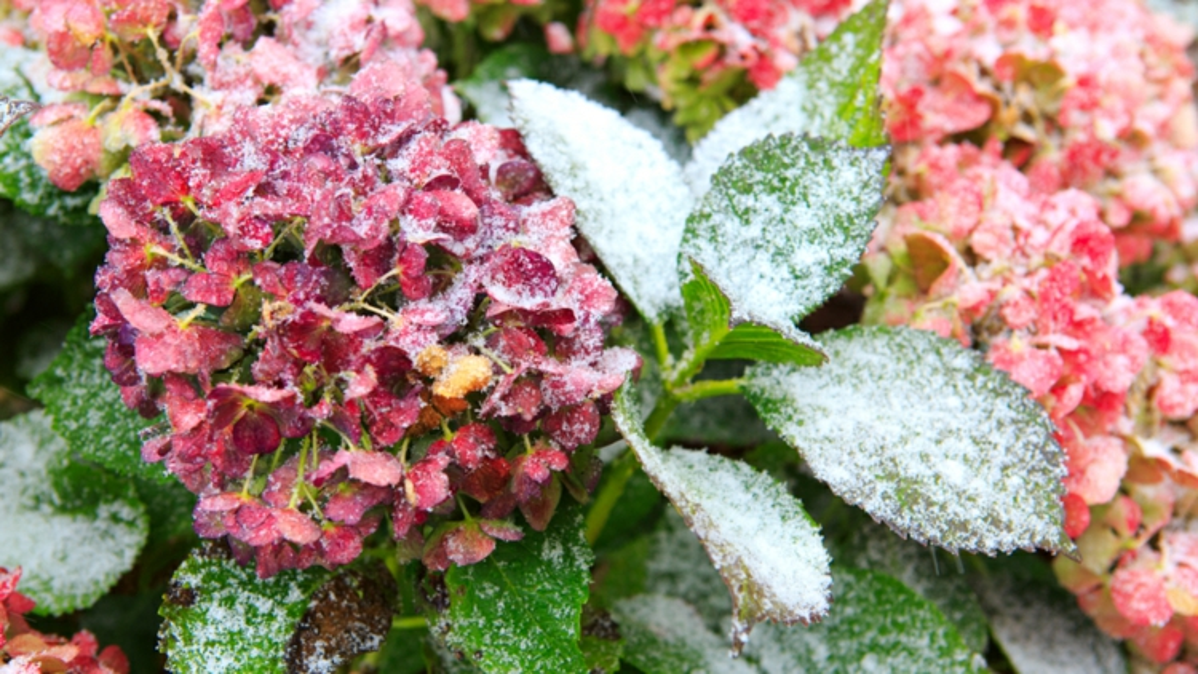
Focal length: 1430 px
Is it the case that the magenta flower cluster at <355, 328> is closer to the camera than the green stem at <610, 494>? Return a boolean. True
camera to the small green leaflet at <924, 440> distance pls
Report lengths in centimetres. The small green leaflet at <924, 440> sits 39.7 centimetres from the camera.
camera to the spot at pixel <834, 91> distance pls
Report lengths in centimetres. The range from the camera to the spot at pixel <834, 91> is 45.2 centimetres.
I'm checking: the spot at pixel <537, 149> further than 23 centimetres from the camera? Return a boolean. True
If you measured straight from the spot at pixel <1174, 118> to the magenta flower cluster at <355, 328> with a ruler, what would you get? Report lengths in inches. In the real scene, the spot at pixel <1174, 118> and the magenta flower cluster at <355, 328> are separated by 14.1 inches, point to point.
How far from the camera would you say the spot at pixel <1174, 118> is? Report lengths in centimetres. The spot at pixel <1174, 118> is at a depth of 55.5 centimetres.
